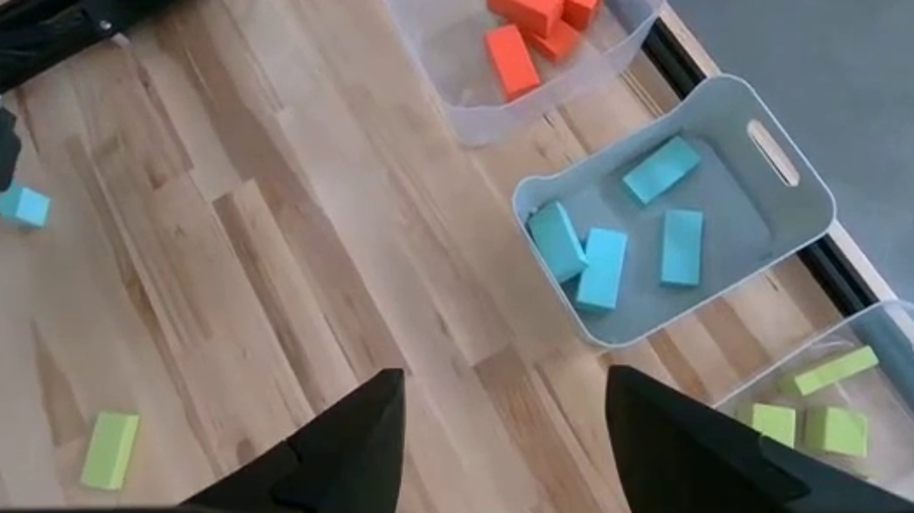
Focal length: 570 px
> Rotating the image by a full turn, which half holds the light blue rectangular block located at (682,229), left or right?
Right.
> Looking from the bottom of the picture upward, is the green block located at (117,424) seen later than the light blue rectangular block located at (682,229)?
No.
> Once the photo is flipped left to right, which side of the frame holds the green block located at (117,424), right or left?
Right.
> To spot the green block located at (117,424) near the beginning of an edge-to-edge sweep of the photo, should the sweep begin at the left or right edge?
Left.
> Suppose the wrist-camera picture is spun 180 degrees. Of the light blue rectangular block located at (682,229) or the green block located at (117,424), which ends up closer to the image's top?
The green block.
